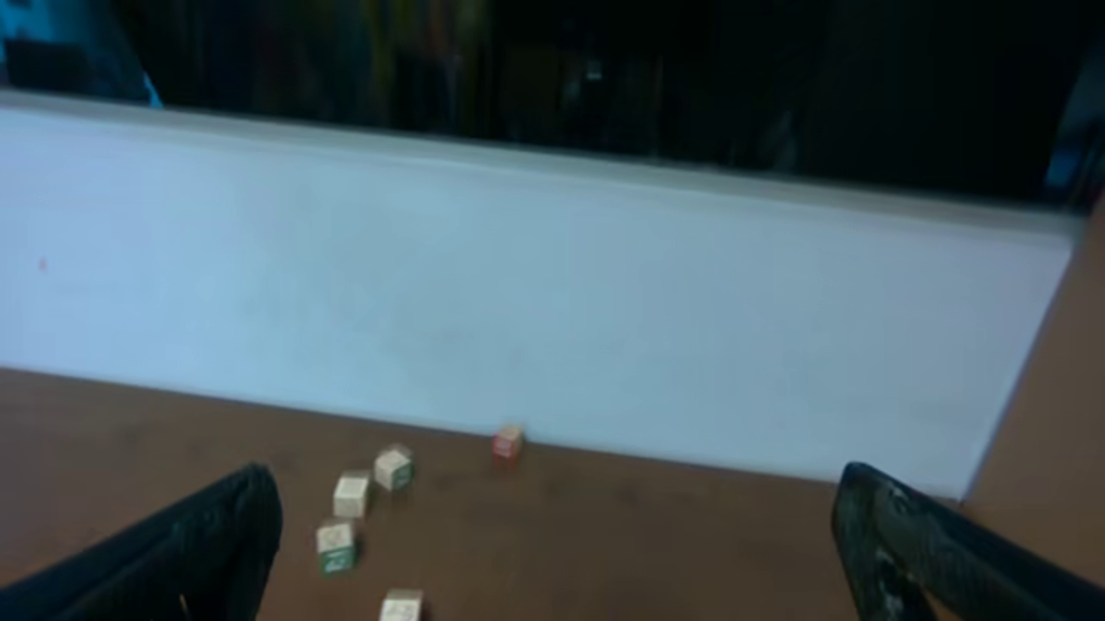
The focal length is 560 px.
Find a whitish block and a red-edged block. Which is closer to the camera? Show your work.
Whitish block: at (351, 492), depth ≈ 59.7 cm
Red-edged block: at (508, 439), depth ≈ 71.5 cm
Compare the depths: 59.7 < 71.5
Closer to the camera: whitish block
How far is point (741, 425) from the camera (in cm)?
73.5
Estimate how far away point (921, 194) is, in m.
0.638
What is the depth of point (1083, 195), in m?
0.624
